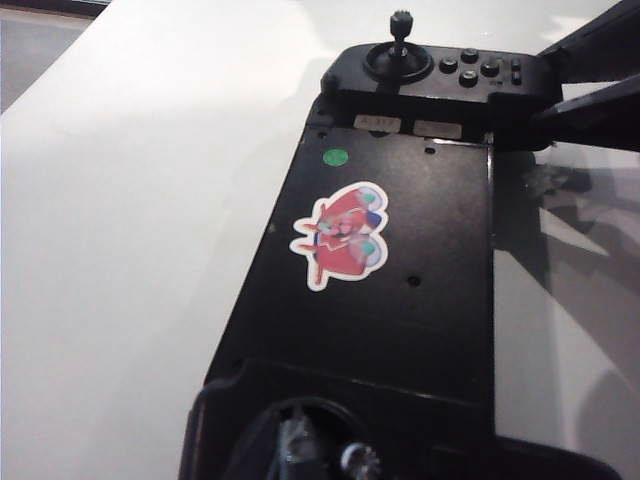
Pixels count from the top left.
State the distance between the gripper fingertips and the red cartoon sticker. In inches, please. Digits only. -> 3.0
